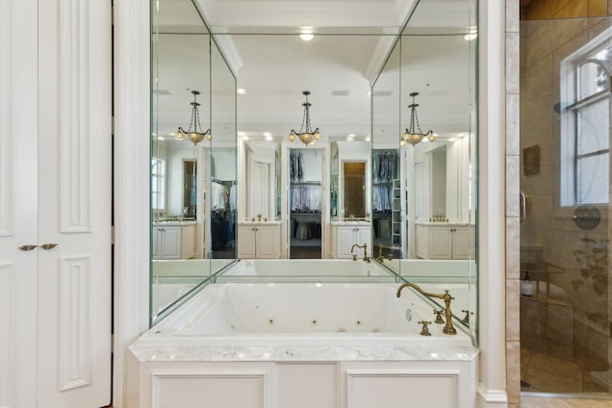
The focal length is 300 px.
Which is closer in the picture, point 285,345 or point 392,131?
point 285,345

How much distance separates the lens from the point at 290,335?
136cm

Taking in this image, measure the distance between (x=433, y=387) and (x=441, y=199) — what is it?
1.02 metres

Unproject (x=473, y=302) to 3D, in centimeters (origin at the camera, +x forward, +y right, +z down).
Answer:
(135, 75, 44)

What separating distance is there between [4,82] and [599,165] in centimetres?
309

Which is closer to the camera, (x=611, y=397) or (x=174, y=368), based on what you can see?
(x=174, y=368)

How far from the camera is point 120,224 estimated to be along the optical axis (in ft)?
4.51

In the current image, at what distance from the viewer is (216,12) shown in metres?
2.26

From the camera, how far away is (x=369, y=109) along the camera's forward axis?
2.78m

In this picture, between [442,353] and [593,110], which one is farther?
[593,110]

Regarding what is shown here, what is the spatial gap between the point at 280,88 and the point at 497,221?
7.87 ft

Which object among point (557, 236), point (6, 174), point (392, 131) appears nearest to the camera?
point (6, 174)

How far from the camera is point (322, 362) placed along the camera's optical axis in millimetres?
1232

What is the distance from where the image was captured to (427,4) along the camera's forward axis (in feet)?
6.24

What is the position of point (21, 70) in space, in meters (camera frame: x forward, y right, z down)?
(1.25, -1.18, -0.55)

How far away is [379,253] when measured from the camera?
2.61 metres

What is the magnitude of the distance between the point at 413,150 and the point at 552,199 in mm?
915

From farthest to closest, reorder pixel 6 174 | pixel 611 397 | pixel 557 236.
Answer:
pixel 557 236 → pixel 611 397 → pixel 6 174

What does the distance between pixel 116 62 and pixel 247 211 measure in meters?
1.55

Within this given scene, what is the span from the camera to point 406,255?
90.4 inches

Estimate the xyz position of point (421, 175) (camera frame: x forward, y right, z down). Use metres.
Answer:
(2.09, 0.81, -0.20)

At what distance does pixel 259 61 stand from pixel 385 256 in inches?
82.4

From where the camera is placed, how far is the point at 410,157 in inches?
86.8
